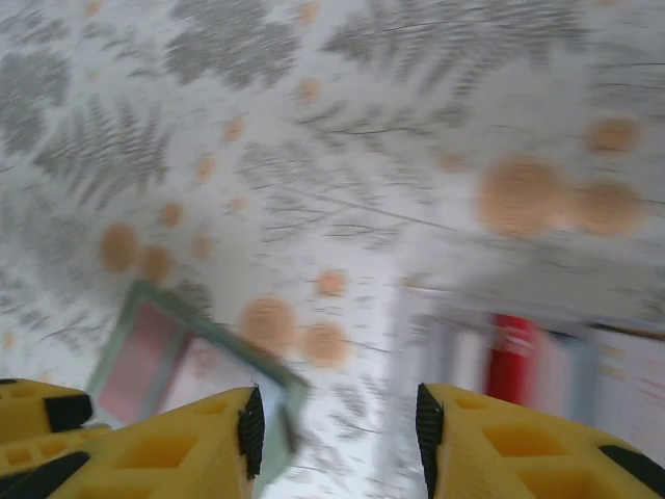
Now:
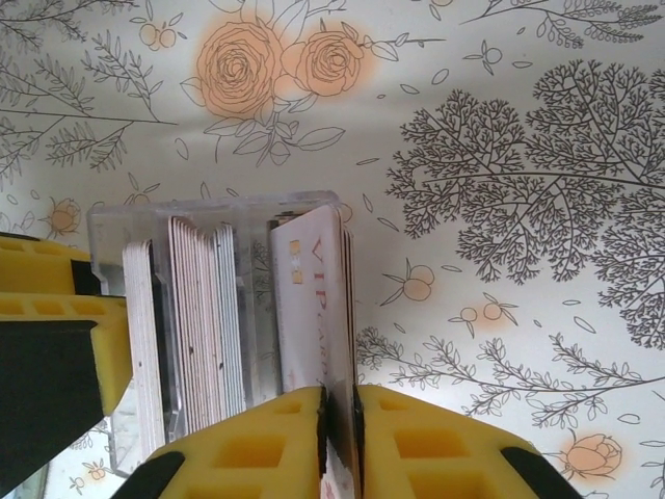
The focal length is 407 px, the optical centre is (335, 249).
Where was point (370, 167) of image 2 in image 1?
[628, 296]
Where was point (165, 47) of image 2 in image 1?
[454, 171]
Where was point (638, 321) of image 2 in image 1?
out of view
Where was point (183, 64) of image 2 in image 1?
[468, 187]
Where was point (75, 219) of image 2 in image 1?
[342, 287]
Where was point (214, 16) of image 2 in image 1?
[502, 156]
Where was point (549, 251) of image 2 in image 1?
out of view
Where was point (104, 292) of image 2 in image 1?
moved
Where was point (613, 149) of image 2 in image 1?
out of view
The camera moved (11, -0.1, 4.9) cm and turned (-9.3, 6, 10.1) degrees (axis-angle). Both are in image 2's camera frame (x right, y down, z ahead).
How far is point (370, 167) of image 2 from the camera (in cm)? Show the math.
Same point in image 1: (628, 296)
Lens distortion: small
Corrected for the turn = (628, 296) rotated by (9.3, -6, -10.1) degrees = (567, 184)
Shift in x = 567 - 370 = 197 px
Pixels from centre = 567 - 335 = 232 px
Depth = (focal length · move right - pixels from centre · move ahead) / shift = (407 · 11 - 232 · 4.9) / 197 = (4477 - 1136.8) / 197 = 3340.2 / 197 = 17.0 cm
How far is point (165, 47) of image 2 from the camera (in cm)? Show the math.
Same point in image 1: (454, 171)
Lens distortion: small
Corrected for the turn = (454, 171) rotated by (9.3, -6, -10.1) degrees = (392, 86)
Shift in x = 392 - 165 = 227 px
Pixels from centre = 392 - 335 = 57 px
Depth = (focal length · move right - pixels from centre · move ahead) / shift = (407 · 11 - 57 · 4.9) / 227 = (4477 - 279.3) / 227 = 4197.7 / 227 = 18.5 cm
